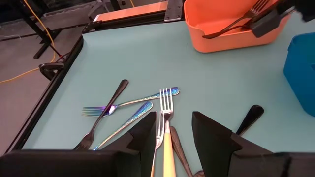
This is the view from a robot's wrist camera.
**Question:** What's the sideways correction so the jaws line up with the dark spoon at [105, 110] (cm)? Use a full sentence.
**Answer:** The left-right offset of the dark spoon at [105, 110] with respect to the end effector is 12.2 cm to the left.

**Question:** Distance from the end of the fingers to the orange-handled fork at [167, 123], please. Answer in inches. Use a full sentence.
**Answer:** The orange-handled fork at [167, 123] is located 7.2 in from the end effector's fingertips.

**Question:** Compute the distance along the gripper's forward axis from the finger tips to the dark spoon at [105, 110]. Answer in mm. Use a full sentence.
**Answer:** The along-axis distance from the fingertips to the dark spoon at [105, 110] works out to 203 mm.

